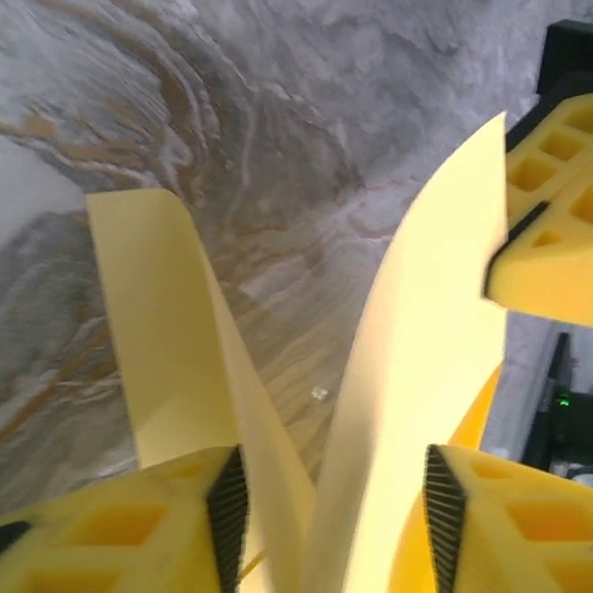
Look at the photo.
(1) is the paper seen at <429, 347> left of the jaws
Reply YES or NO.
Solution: NO
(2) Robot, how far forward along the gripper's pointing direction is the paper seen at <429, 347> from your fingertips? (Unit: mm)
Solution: 26 mm
